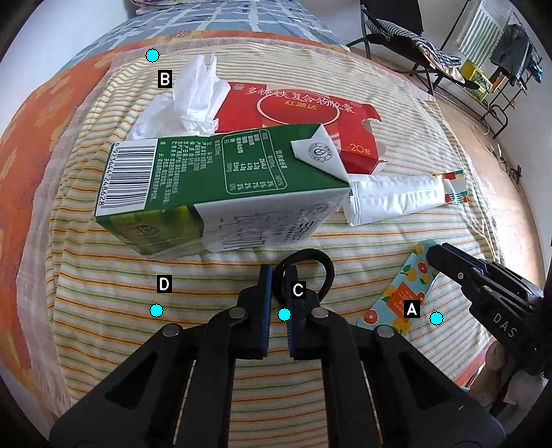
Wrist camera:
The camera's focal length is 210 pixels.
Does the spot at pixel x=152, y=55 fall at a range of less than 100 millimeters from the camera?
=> Nope.
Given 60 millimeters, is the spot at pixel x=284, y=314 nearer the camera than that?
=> Nope.
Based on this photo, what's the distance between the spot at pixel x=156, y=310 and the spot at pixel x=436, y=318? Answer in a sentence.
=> The spot at pixel x=156, y=310 and the spot at pixel x=436, y=318 are 221 millimeters apart.
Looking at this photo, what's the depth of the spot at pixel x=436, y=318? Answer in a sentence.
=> The distance from the camera to the spot at pixel x=436, y=318 comes out to 134 millimeters.
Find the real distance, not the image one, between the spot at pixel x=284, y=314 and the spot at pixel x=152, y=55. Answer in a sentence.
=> The spot at pixel x=284, y=314 and the spot at pixel x=152, y=55 are 375 millimeters apart.
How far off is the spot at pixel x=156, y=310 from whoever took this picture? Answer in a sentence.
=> The spot at pixel x=156, y=310 lies at roughly 104 millimeters from the camera.
